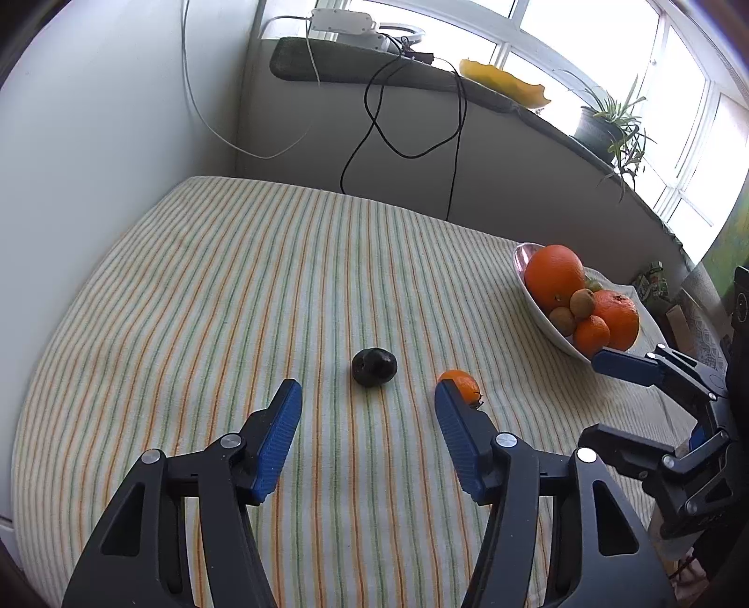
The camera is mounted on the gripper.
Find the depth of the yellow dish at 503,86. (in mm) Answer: 376
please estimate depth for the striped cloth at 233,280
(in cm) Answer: 19.1
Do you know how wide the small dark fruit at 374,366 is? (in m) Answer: 0.027
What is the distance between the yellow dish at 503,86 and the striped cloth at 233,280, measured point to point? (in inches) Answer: 22.3
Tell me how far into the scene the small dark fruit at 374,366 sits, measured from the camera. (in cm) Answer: 15.7
